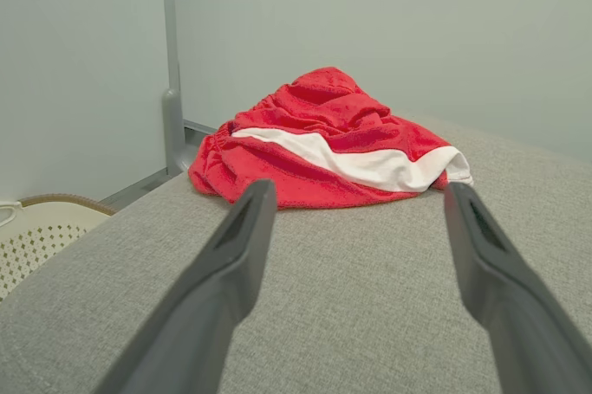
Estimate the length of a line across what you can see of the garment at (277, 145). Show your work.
Physical size ≈ 20.6 cm
Opposite edges: (196, 157), (420, 125)
Apparent size = √((420 - 196)² + (157 - 125)²) = 226 px
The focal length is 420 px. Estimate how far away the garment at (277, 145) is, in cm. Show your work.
Depth = focal length · physical size / apparent size = 420 · 20.6 / 226 = 38.3 cm
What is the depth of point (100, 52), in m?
0.638
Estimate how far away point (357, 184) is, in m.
0.347
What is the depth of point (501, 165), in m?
0.435
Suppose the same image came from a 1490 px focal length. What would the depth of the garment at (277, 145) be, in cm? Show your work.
Depth = focal length · physical size / apparent size = 1490 · 20.6 / 226 = 135.8 cm
